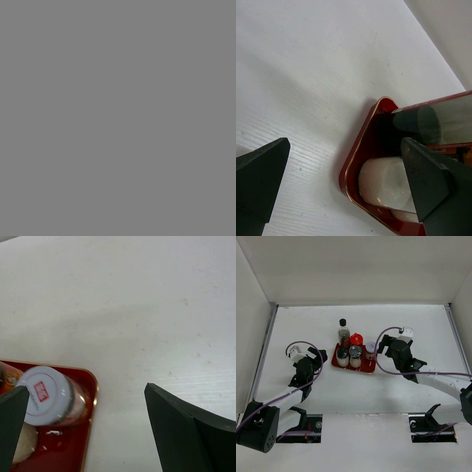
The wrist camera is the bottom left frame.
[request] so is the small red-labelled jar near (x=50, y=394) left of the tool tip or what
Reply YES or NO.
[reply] YES
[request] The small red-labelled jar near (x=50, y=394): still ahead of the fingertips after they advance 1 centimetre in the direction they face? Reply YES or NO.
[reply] YES
